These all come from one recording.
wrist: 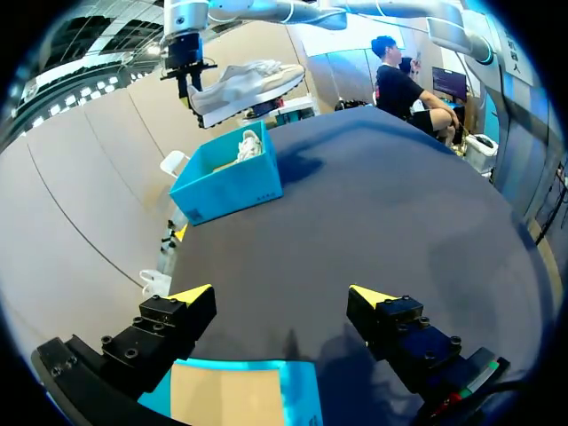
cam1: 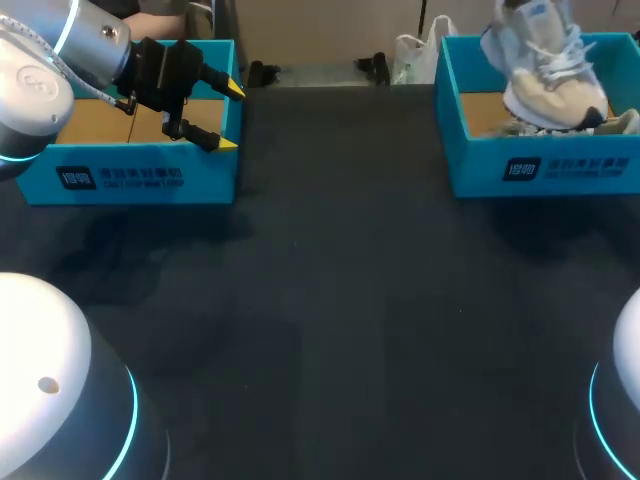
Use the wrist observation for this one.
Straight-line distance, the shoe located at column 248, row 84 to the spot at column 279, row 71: 0.082 meters.
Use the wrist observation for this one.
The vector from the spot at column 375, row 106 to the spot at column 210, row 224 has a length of 1.583 meters.
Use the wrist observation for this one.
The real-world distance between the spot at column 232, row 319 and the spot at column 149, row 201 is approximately 2.015 meters.
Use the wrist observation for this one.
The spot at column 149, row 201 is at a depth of 1.720 meters.
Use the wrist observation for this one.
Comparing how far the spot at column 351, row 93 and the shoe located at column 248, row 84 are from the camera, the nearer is the shoe located at column 248, row 84.
